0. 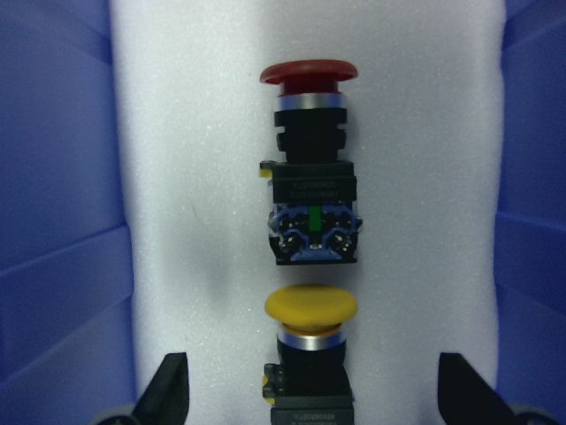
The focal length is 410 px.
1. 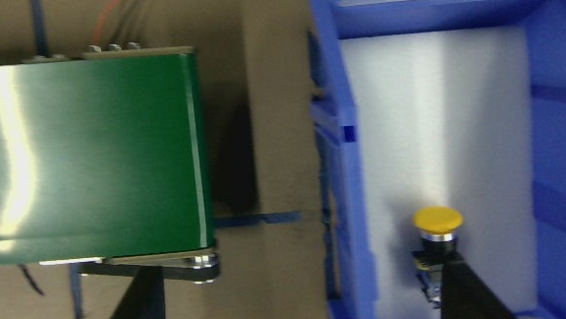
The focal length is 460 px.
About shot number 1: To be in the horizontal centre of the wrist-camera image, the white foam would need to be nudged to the left.
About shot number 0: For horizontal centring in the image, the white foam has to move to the right.
